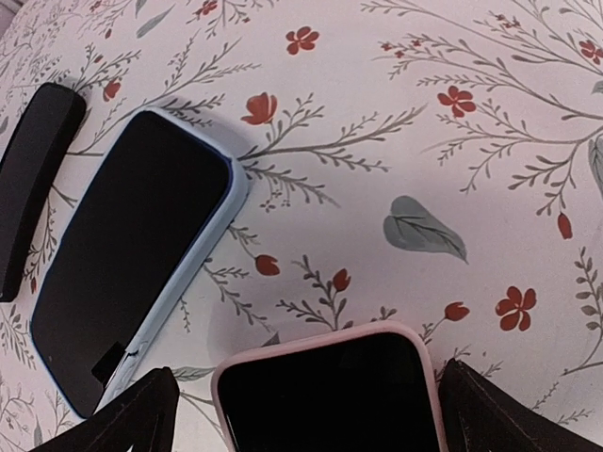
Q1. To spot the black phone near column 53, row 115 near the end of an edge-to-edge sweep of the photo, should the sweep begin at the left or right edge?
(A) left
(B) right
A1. (B) right

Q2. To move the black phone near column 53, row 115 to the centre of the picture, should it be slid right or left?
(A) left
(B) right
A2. (B) right

